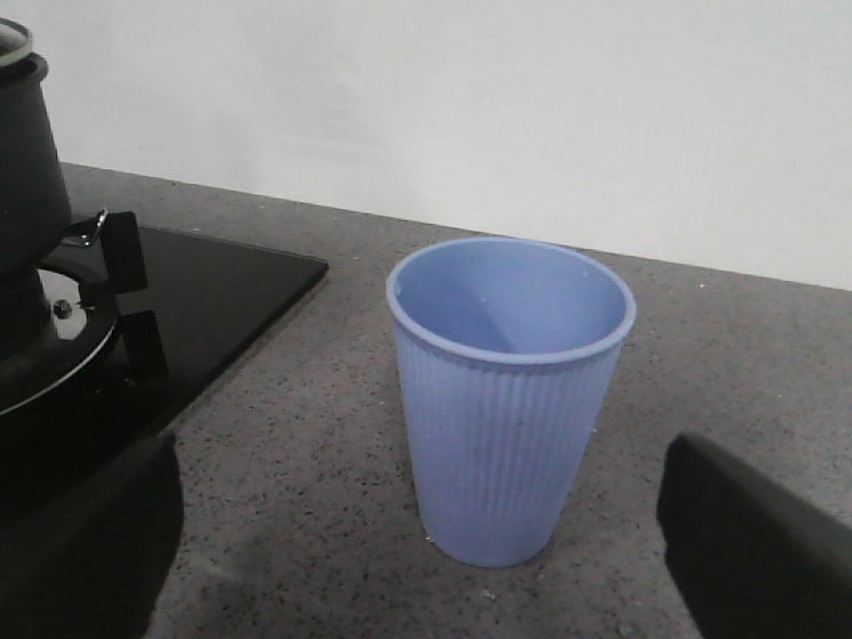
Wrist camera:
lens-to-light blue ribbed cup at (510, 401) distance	19.2 centimetres
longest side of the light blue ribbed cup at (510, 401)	11.7 centimetres
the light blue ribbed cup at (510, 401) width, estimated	6.9 centimetres
